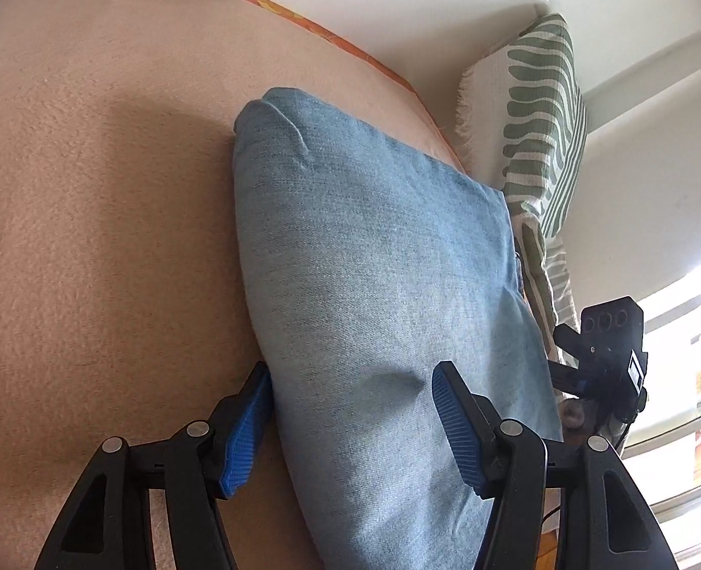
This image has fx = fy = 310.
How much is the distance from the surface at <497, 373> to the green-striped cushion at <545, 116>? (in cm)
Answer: 56.8 centimetres or so.
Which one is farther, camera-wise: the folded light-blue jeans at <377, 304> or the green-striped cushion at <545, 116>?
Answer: That's the green-striped cushion.
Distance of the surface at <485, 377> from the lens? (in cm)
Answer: The camera is 15.9 centimetres from the surface at <485, 377>.
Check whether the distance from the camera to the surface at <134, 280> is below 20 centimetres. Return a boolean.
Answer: True
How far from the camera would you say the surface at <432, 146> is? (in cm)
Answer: 43.5 centimetres, roughly.
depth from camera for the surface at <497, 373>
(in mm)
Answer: That's 168 millimetres.
